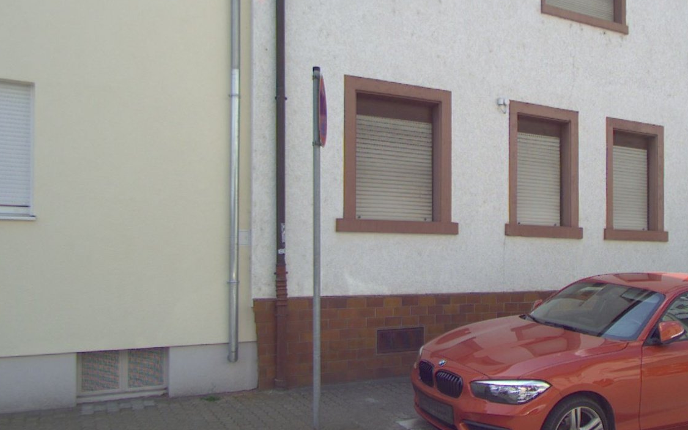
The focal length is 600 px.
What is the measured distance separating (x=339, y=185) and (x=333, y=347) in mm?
1882

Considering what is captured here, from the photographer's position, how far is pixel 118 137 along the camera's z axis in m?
6.53

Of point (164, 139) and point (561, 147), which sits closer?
point (164, 139)

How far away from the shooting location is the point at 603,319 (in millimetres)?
6266

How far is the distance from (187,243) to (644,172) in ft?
24.2

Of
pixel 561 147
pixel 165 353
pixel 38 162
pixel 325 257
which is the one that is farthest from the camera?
pixel 561 147

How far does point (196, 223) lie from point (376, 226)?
6.94 feet

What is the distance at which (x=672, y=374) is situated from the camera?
4593 mm

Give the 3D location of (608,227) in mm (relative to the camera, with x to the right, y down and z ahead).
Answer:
(4144, 182, 9138)

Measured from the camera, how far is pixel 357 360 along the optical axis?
23.8ft

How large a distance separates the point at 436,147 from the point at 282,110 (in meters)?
2.10

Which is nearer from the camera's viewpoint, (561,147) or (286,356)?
(286,356)

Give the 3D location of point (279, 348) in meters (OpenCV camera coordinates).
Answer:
(-0.73, 1.45, 6.78)

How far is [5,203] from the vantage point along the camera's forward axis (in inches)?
245

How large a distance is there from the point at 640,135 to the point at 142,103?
7.65 meters

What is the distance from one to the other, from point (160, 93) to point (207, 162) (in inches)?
33.0

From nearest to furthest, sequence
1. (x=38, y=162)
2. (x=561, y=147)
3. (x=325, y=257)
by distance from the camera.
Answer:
(x=38, y=162)
(x=325, y=257)
(x=561, y=147)

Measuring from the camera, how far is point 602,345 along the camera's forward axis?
14.8ft

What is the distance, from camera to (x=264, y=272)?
6.92 m

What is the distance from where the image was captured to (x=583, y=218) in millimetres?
8899

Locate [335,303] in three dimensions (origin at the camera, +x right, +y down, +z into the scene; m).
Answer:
(-0.10, 1.01, 7.20)

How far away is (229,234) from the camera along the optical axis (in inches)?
266

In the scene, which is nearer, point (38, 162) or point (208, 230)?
point (38, 162)
